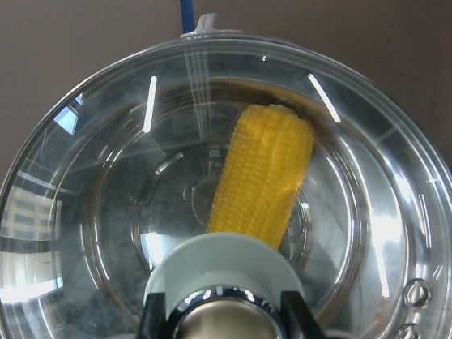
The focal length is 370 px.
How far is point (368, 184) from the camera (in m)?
0.226
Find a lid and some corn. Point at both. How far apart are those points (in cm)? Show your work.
Lid: at (110, 183), depth: about 24.9 cm
Corn: at (270, 147), depth: about 22.0 cm
Offset in the image plane: about 10.3 cm
Depth offset = 24.9 - 22.0 = 2.9 cm
Straight-line distance = sqrt(offset in the image plane^2 + depth offset^2) = sqrt(10.3^2 + 2.9^2) = 10.7 cm
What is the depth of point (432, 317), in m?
0.192
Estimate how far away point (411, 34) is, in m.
0.292
